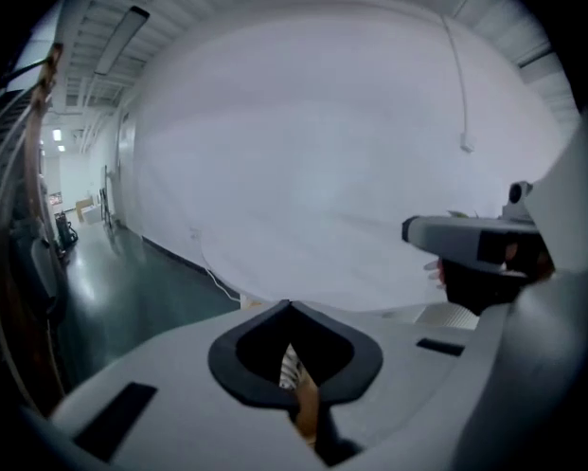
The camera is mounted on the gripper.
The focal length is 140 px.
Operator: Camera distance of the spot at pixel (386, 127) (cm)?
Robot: Roughly 55.1 cm
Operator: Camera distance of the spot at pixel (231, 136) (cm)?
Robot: Roughly 75.8 cm
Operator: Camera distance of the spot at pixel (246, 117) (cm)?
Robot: Roughly 69.9 cm
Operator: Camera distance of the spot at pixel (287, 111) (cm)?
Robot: Roughly 64.3 cm
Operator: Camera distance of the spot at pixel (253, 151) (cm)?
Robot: Roughly 76.0 cm
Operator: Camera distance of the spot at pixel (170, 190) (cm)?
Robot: Roughly 100.6 cm
